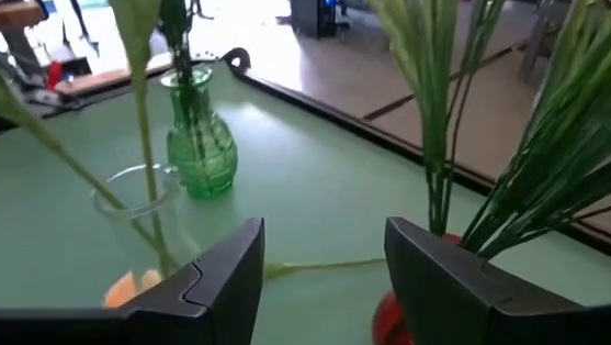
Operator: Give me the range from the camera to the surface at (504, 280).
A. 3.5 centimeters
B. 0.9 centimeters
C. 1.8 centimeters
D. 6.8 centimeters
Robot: D. 6.8 centimeters
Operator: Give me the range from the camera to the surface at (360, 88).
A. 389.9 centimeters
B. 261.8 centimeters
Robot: B. 261.8 centimeters
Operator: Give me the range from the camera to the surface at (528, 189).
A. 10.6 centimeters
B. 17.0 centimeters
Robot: B. 17.0 centimeters
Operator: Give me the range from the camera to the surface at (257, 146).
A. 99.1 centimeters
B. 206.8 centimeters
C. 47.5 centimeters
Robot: C. 47.5 centimeters
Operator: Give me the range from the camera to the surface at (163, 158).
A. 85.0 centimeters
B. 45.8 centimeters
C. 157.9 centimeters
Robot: B. 45.8 centimeters
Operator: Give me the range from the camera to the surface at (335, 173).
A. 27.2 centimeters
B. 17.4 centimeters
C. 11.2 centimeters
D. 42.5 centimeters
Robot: D. 42.5 centimeters
